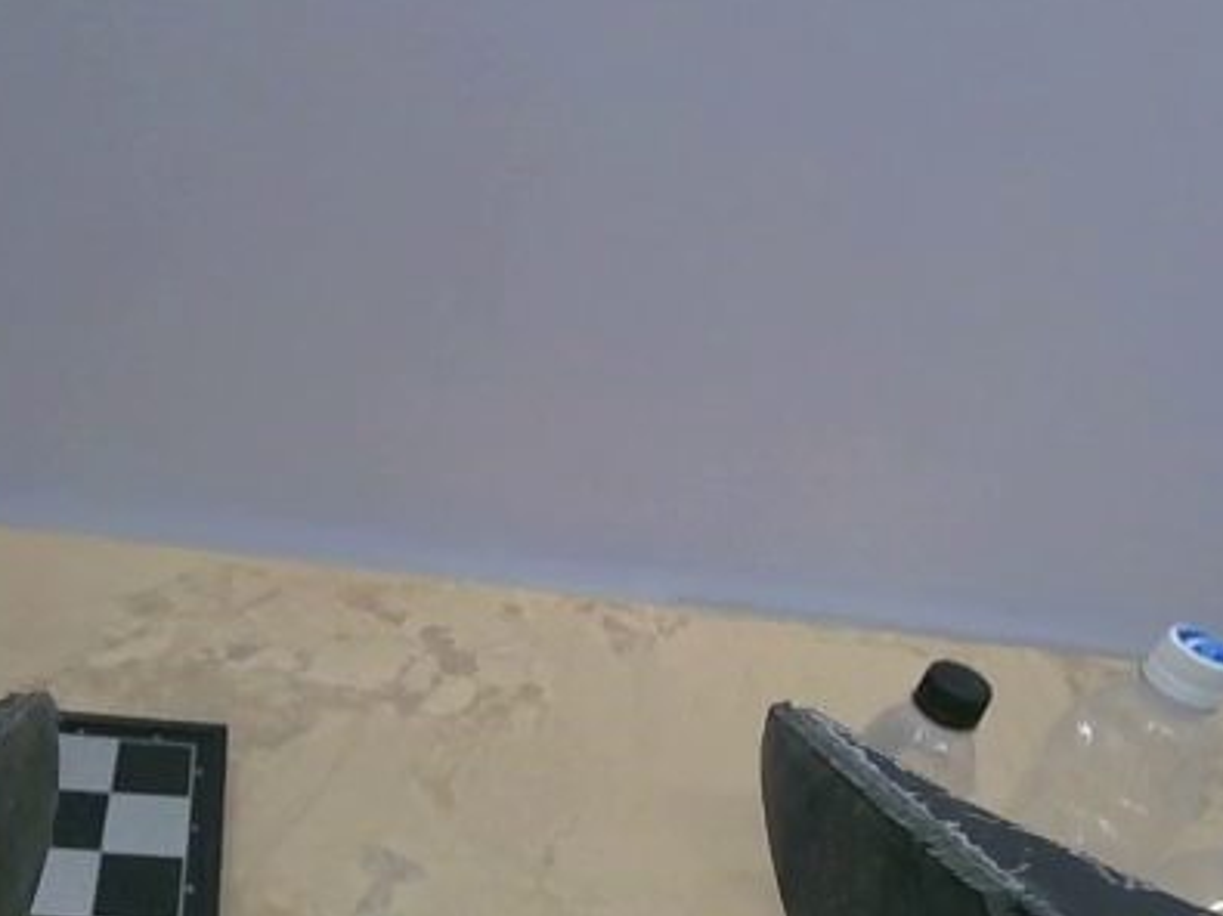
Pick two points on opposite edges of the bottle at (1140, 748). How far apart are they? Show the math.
Physical span ≈ 6.6 cm
Opposite edges: (1085, 696), (1203, 809)
Span in pixels = √((1203 − 1085)² + (809 − 696)²) = 163 px
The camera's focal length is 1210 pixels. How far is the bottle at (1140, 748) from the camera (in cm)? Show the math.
Distance from the camera = focal length × physical span / span in pixels = 1210 × 6.6 / 163 = 49.0 cm
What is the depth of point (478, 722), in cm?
67.7
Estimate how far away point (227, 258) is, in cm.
70.0
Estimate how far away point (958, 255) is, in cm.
75.3
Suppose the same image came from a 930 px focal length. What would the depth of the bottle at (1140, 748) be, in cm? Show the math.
Distance from the camera = focal length × physical span / span in pixels = 930 × 6.6 / 163 = 37.7 cm
